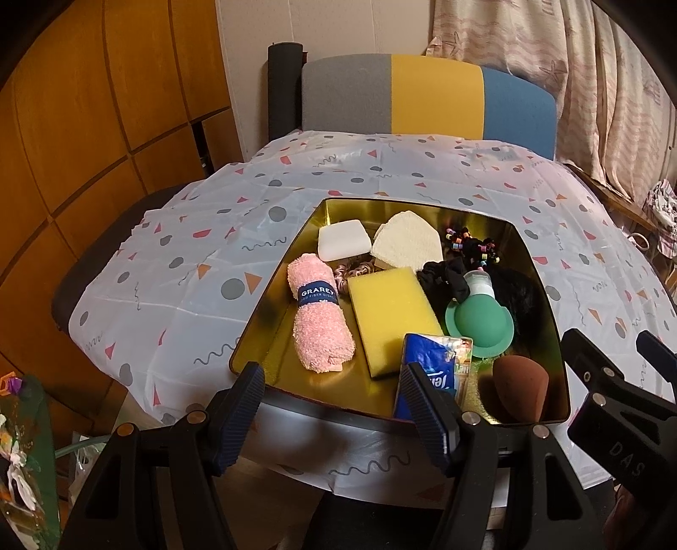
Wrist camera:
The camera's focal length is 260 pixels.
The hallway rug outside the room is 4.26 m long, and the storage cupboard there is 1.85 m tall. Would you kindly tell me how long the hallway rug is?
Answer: 4.26 m
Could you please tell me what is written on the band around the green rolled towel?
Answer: The rolled towel is actually pink, and its dark blue band appears to read "GRAREY".
Would you say the yellow sponge located at column 392, row 313 or the white foam block located at column 342, row 246 is farther from the camera?
Answer: the white foam block
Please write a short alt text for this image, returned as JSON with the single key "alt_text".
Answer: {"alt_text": "A gold-coloured tray of assorted soft items on a patterned cover, seen between black robotic gripper parts"}
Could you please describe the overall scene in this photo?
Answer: A shiny gold-coloured tray holding various household and personal items sits on a surface covered with a patterned pale sheet. Behind it are a padded panel in several colours and a patterned curtain, with wooden panelling to the left. Black gripper parts are visible along the lower edge and right side.
What depth would a depth sensor at the camera report for the surface at column 488, row 409? (in inches)
Answer: 7.3 in
What's the camera's distance to the gold metal tray located at column 275, row 313? (in inches)
Answer: 10.0 in
